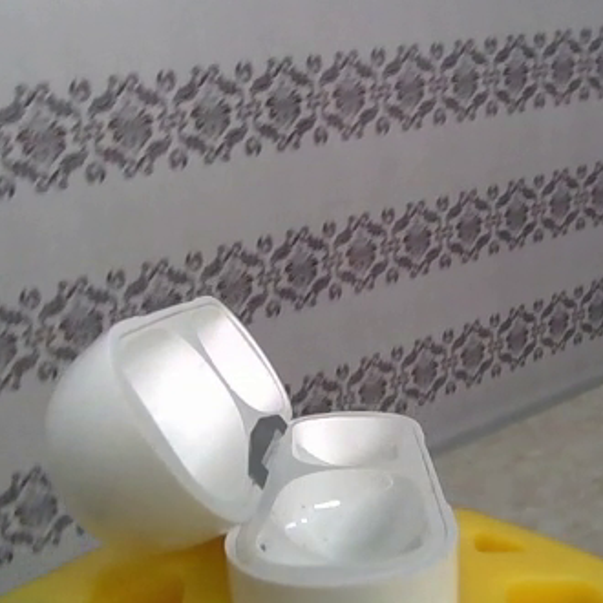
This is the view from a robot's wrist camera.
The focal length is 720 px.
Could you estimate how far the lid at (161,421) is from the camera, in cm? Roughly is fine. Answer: Roughly 7 cm.
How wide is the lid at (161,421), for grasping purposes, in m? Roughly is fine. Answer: roughly 0.02 m
